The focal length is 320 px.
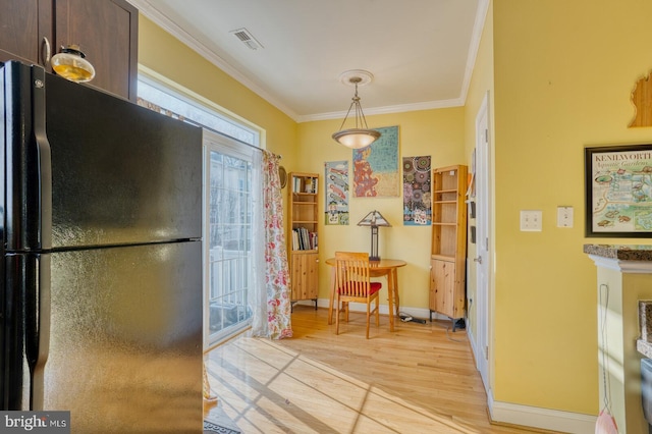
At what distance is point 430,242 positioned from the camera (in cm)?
406

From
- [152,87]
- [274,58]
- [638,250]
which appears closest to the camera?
[638,250]

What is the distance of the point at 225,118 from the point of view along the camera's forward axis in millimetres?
3240

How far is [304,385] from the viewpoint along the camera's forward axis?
243cm

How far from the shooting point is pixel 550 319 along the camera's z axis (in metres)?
1.91

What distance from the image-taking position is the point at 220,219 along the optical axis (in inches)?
124

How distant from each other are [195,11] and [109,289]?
7.14ft

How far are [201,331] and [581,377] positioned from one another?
83.5 inches

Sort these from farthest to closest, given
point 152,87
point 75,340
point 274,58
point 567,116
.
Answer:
1. point 274,58
2. point 152,87
3. point 567,116
4. point 75,340

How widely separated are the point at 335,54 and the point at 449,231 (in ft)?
8.07

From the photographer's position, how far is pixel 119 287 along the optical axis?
92 cm

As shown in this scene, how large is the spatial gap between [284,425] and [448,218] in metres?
2.94

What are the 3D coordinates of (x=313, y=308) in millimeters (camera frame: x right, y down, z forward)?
(-181, 1297, 4531)

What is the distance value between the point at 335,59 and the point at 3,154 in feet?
8.88

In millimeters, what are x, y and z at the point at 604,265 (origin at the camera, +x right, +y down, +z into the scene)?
(1061, 184, 1213)

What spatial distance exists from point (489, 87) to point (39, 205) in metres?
2.43

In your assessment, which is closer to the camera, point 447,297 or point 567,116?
point 567,116

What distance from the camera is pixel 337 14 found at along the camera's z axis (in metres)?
2.29

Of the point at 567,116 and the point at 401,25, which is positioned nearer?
the point at 567,116

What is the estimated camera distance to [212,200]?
119 inches

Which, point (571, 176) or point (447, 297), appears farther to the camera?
point (447, 297)

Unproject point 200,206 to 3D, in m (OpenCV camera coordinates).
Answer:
(-0.51, -0.04, 1.28)

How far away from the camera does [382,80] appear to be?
339cm
